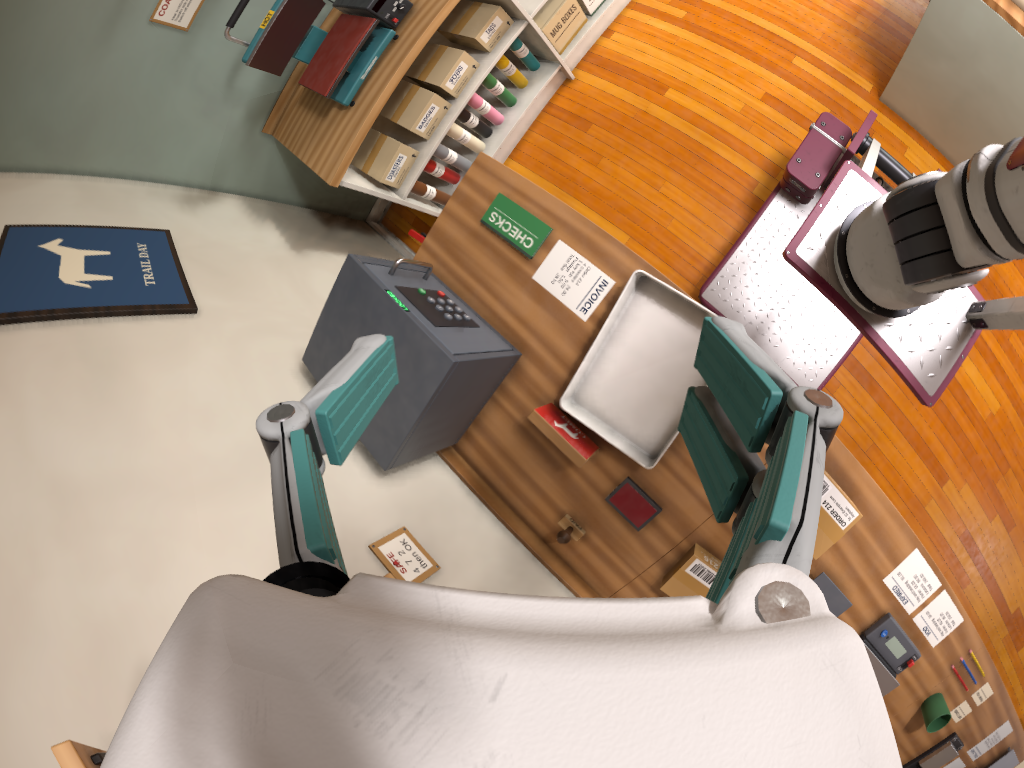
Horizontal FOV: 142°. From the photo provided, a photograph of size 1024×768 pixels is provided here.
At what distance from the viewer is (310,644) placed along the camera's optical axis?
3.1 centimetres

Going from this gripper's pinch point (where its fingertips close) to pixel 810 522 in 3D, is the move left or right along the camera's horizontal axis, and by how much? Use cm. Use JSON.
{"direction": "right", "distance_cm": 3.8}

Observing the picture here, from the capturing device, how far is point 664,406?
0.75m

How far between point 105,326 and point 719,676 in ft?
3.32

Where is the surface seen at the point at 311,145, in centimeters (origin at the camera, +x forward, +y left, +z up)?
(116.7, 70.6, 84.0)

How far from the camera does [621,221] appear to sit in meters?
1.56

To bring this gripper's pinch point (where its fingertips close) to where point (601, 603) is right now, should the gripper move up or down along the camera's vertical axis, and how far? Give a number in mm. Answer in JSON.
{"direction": "down", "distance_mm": 27}

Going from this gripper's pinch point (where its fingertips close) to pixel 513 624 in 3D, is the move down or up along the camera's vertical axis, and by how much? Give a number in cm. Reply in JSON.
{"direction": "down", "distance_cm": 2.7}

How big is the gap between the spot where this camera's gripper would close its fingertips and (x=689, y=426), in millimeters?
53

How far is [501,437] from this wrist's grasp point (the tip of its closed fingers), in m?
0.81

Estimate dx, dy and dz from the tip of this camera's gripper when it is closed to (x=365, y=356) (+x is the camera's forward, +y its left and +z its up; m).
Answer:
(-0.010, 0.055, 0.006)

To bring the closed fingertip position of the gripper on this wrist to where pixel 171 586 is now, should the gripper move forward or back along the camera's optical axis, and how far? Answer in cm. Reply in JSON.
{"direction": "forward", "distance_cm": 23.6}

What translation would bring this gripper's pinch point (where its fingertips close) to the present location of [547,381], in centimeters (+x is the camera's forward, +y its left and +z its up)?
(72.8, -6.4, 0.3)

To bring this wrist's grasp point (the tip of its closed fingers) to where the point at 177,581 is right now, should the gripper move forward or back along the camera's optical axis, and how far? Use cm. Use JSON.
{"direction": "forward", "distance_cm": 24.8}

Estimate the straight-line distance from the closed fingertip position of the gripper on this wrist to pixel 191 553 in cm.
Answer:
59.5

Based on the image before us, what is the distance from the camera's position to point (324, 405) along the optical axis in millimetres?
97

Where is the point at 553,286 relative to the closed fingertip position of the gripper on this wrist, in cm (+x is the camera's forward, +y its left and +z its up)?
(69.7, -7.5, 19.8)

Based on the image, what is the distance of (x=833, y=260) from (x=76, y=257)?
5.014 feet

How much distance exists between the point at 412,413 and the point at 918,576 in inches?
43.77

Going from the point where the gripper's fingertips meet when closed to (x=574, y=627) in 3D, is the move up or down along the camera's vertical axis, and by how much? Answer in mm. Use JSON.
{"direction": "down", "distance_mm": 28}
